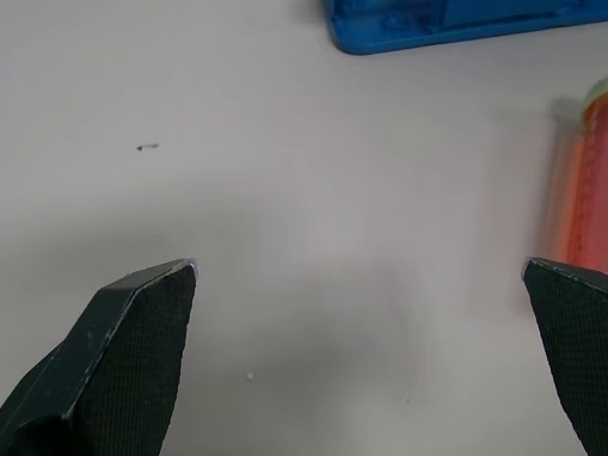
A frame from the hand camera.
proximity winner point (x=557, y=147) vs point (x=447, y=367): point (x=447, y=367)
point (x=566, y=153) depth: 0.191 metres
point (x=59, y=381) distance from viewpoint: 0.061 metres
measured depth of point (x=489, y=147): 0.195 metres
